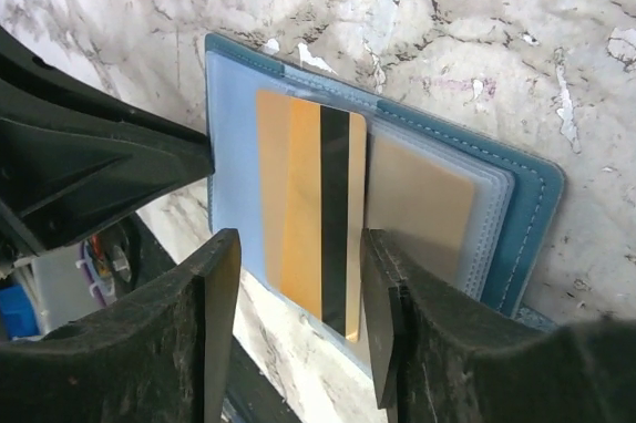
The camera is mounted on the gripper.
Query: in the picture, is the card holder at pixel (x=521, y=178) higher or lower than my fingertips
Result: Higher.
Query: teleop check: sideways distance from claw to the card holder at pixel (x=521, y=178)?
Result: Right by 2.2 in.
